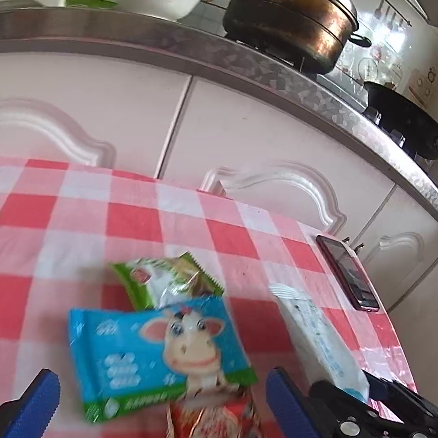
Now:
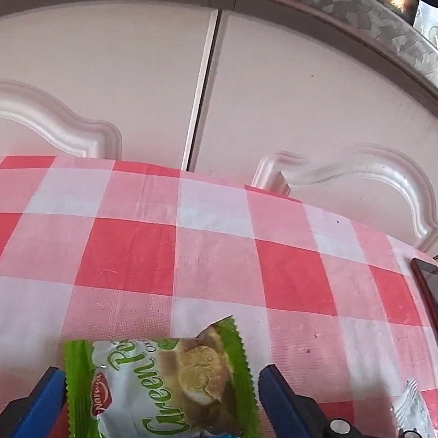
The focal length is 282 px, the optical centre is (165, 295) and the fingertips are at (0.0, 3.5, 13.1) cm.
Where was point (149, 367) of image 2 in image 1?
[162, 263]
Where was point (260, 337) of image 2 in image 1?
[214, 264]
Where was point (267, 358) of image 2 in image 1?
[220, 274]
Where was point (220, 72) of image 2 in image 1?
[187, 114]
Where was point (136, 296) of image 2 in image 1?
[143, 242]
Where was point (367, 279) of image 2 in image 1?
[280, 244]
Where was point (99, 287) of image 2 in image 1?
[121, 237]
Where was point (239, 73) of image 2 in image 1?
[198, 115]
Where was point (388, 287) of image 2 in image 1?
[296, 249]
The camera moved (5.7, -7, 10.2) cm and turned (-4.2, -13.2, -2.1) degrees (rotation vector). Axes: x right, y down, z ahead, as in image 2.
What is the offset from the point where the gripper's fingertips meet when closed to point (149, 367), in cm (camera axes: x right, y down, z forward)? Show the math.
In image 1: (162, 263)
Lens distortion: small
Corrected for the turn = (162, 263) rotated by (4.2, 13.2, 2.1) degrees = (230, 242)
Disparity in y = 242 - 367 = -125 px
Pixels from centre = 242 - 295 = -53 px
Depth = (focal length * move down - pixels from centre * move ahead) / disparity = (282 * (-7) - (-53) * 10.2) / (-125) = (-1974 - (-540.6)) / (-125) = -1433.4 / (-125) = 11.5 cm
Right of the camera = (x - centre x) * depth / focal length = (149 - 165) * 11.5 / 282 = -0.7 cm
Down from the camera = (y - centre y) * depth / focal length = (367 - 295) * 11.5 / 282 = 2.9 cm
From the fingertips = (right, down, depth) - fingertips = (-0.7, 2.9, 11.5) - (0.0, 3.5, 13.1) = (-0.7, -0.6, -1.6) cm
Would the fingertips close on that exact spot? yes
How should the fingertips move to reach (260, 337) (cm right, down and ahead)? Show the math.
In image 1: (214, 264)
Lens distortion: small
Corrected for the turn = (214, 264) rotated by (4.2, 13.2, 2.1) degrees = (288, 243)
Disparity in y = 243 - 337 = -94 px
Pixels from centre = 243 - 295 = -52 px
Depth = (focal length * move down - pixels from centre * move ahead) / disparity = (282 * (-7) - (-52) * 10.2) / (-94) = (-1974 - (-530.4)) / (-94) = -1443.6 / (-94) = 15.4 cm
Right of the camera ~ 5.4 cm
Down from the camera ~ 2.4 cm
From the fingertips = (right, down, depth) - fingertips = (5.4, 2.4, 15.4) - (0.0, 3.5, 13.1) = (5.4, -1.1, 2.3) cm
Would the fingertips close on that exact spot? no
